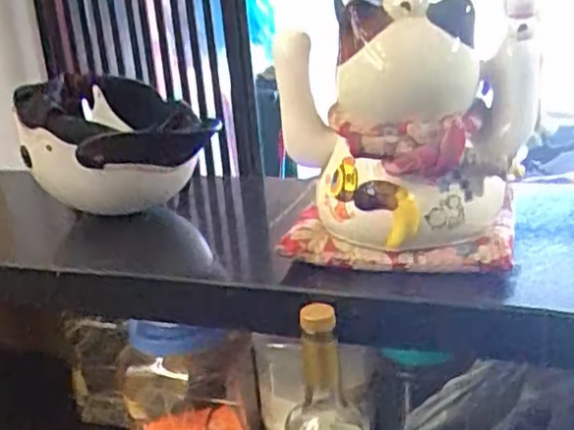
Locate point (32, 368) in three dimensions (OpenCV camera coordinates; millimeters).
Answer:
(-378, 229, 1076)

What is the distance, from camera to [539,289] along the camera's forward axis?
63.8 cm

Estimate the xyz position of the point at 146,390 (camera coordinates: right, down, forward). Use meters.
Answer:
(-0.168, 0.210, 0.865)

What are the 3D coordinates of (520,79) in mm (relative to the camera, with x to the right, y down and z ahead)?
(212, -124, 656)

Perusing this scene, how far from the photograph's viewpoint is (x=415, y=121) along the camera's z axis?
0.62 m

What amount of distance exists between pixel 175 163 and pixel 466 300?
0.36m

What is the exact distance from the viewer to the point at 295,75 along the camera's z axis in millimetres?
663

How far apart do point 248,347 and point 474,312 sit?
354 millimetres

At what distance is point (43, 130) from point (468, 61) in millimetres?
452

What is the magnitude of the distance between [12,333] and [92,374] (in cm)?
15.8

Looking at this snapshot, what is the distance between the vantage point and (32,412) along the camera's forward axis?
1.08 meters

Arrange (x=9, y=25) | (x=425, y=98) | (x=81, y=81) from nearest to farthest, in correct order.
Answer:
(x=425, y=98), (x=81, y=81), (x=9, y=25)

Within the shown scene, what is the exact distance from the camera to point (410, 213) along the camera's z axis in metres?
0.64

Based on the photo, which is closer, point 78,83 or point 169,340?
point 169,340

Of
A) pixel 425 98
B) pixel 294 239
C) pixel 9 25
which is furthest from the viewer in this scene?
pixel 9 25

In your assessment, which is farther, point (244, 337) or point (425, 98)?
point (244, 337)

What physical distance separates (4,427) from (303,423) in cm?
64.5

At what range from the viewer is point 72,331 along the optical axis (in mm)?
1013

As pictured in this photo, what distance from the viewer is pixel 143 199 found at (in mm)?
834

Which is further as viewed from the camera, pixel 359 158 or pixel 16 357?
pixel 16 357

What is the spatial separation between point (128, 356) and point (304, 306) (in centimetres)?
30.2

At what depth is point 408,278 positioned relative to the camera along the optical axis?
0.65m

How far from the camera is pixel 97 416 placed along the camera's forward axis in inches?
40.61
